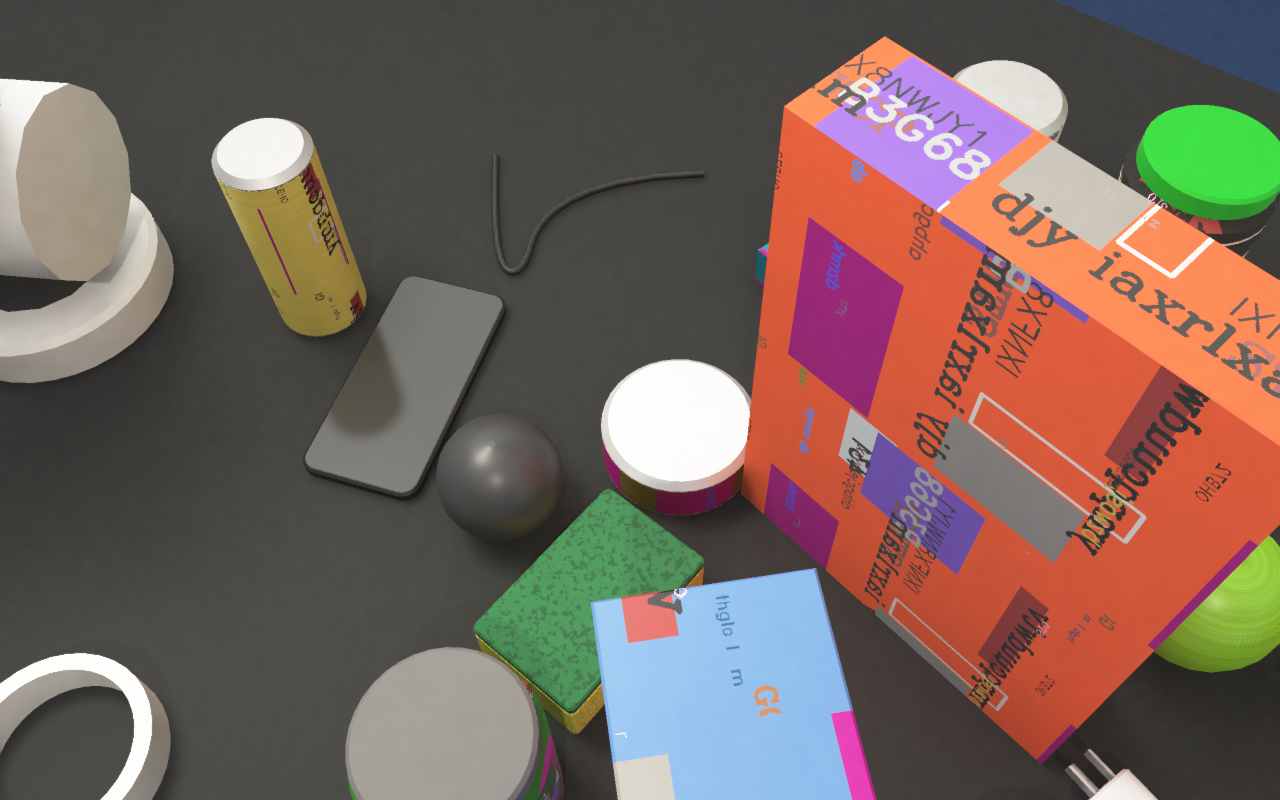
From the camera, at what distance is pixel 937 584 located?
51.0 cm

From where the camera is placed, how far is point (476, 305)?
689 millimetres

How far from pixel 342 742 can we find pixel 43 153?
1.119ft

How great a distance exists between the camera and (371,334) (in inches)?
26.74

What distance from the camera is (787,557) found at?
601mm

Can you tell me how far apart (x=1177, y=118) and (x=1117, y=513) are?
11.87 inches

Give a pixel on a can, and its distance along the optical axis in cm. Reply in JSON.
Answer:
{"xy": [291, 224], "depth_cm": 60.3}

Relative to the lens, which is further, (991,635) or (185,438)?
(185,438)

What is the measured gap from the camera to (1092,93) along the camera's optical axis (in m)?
0.79

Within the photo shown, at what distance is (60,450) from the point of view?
0.65 metres

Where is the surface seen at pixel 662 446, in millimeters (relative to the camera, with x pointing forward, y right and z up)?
(600, 12, -25)

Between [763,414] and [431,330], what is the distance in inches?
9.26

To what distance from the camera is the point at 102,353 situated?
0.67 m

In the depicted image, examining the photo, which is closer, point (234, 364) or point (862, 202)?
point (862, 202)

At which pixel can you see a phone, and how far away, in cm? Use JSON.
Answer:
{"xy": [406, 388], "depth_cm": 65.6}

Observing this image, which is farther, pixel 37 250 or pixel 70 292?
pixel 70 292

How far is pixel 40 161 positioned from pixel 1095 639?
55.5 cm

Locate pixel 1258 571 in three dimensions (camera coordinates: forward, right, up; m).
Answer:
(0.514, 0.282, -0.078)

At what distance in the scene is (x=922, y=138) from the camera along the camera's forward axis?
37.8 centimetres
